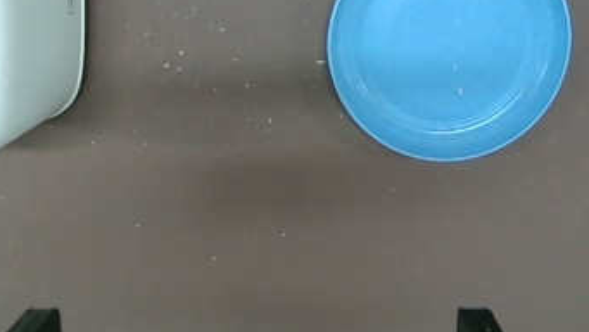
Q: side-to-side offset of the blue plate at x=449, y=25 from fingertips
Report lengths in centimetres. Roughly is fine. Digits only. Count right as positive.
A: 13
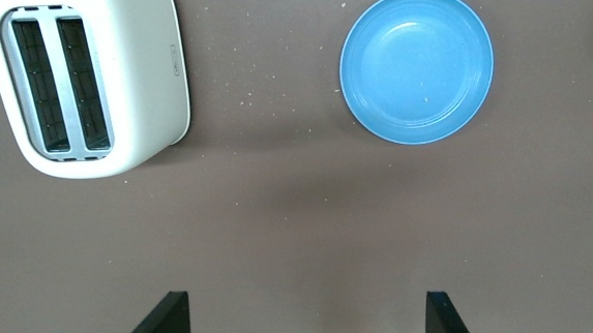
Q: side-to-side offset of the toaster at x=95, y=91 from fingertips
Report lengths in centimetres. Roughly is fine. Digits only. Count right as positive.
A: -24
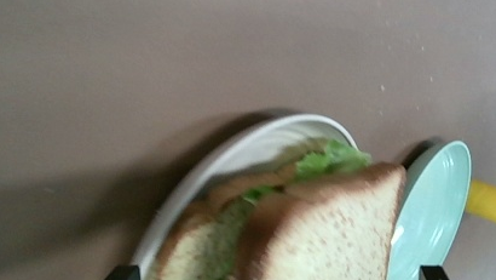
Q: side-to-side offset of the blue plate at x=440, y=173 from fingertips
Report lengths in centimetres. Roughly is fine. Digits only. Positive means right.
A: 16
